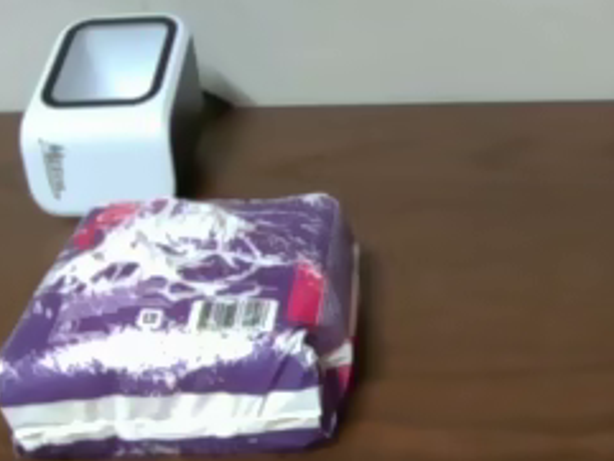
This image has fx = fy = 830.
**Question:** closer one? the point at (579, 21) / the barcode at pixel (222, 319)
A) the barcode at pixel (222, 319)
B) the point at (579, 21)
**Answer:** A

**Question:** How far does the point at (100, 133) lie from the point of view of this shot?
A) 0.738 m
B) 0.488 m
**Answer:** B

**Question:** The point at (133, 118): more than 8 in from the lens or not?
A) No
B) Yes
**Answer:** B

